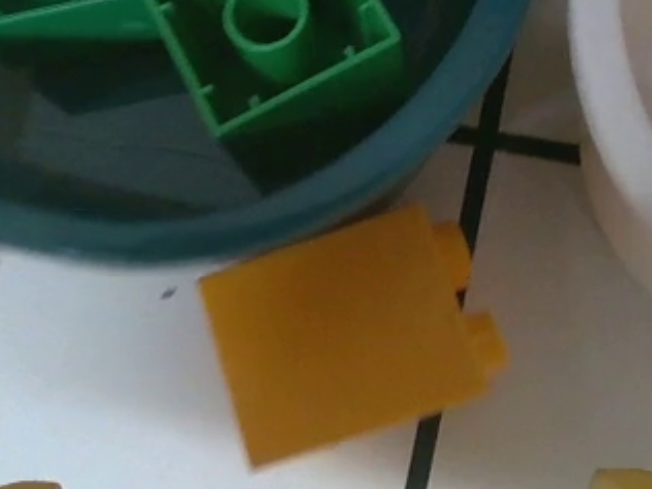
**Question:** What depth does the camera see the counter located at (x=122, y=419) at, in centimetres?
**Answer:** 16.1 centimetres.

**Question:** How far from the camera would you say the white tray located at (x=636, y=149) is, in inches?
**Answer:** 3.5 inches.

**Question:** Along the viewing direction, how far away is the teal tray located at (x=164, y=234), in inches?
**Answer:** 3.8 inches.

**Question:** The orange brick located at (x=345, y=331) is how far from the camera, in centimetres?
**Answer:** 12.7 centimetres.

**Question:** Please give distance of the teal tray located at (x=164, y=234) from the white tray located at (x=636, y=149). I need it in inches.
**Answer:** 2.2 inches.

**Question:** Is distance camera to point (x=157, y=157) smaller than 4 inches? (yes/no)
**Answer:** No.

